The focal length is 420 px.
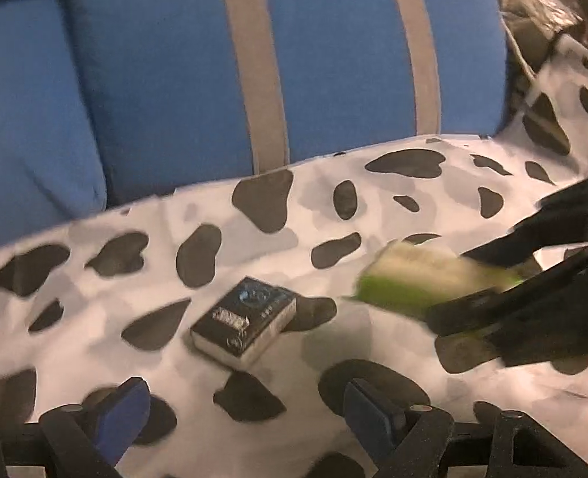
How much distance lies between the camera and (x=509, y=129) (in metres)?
0.58

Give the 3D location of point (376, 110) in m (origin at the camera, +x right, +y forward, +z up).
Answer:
(0.105, 0.503, 0.161)

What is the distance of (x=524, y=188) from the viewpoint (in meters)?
0.45

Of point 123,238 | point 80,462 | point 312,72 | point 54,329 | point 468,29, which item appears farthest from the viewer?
point 468,29

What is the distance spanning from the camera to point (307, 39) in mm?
448

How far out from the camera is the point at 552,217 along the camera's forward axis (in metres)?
0.20

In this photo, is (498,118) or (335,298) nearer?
(335,298)

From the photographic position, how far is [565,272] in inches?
6.07

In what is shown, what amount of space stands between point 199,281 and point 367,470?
218 millimetres

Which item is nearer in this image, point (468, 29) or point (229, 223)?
point (229, 223)

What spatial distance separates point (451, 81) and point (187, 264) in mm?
420

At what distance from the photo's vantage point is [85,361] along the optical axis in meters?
0.28

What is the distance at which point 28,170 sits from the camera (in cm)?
38.5

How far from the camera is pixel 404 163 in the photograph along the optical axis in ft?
1.61

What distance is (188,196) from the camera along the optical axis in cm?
46.0

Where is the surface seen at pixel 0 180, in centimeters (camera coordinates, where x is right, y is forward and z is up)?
(-31.2, 37.3, 7.4)

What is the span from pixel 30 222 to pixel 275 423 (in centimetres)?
35.0

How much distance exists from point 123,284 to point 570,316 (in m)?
0.34

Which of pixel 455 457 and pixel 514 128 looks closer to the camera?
pixel 455 457

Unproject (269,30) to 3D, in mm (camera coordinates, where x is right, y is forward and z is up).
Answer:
(-21, 434, 236)

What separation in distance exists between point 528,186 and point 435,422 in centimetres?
45.8

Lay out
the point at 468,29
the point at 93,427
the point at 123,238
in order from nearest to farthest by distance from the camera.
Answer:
the point at 93,427 < the point at 123,238 < the point at 468,29

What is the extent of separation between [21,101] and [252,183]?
0.923ft
